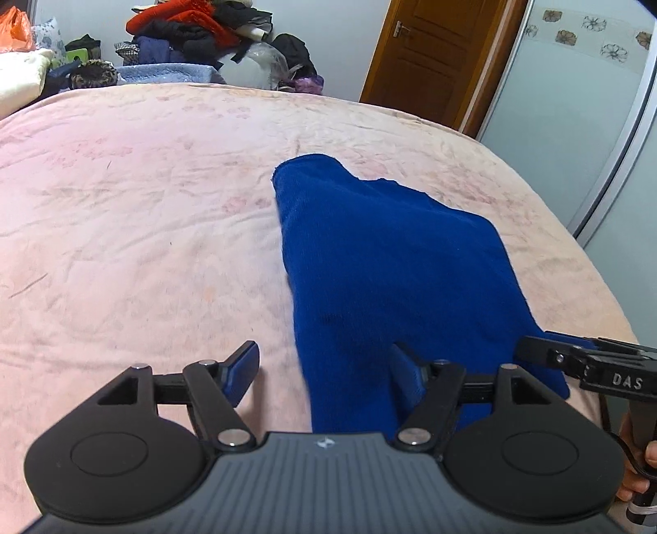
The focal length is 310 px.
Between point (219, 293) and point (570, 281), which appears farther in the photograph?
point (570, 281)

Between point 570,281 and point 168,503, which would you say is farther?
point 570,281

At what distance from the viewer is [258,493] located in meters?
0.044

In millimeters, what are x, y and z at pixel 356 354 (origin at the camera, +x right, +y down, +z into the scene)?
(17, 44, 159)

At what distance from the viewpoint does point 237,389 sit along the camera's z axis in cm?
10.5

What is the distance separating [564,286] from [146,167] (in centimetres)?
54.2

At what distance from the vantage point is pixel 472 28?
1.642 metres

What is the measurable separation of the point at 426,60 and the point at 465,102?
0.505 m

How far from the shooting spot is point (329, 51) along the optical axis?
6.162ft

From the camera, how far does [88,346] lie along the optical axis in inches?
5.67

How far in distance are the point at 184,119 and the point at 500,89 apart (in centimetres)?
135.8

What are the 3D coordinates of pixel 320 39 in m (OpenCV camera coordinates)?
(-0.037, -1.724, 1.802)

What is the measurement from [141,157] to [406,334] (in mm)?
346

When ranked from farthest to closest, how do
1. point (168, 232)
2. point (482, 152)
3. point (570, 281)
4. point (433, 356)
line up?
point (482, 152) → point (570, 281) → point (168, 232) → point (433, 356)

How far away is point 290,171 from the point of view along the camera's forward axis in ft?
0.851

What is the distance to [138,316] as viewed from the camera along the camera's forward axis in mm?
170

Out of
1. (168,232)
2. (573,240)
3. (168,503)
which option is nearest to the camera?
(168,503)

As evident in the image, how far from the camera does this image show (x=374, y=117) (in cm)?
61.8

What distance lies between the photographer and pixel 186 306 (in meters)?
0.186

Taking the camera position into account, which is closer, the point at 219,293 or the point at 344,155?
the point at 219,293

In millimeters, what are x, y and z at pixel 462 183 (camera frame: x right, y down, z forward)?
(226, -144, 456)

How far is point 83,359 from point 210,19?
1.867 meters

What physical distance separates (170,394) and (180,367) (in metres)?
0.079
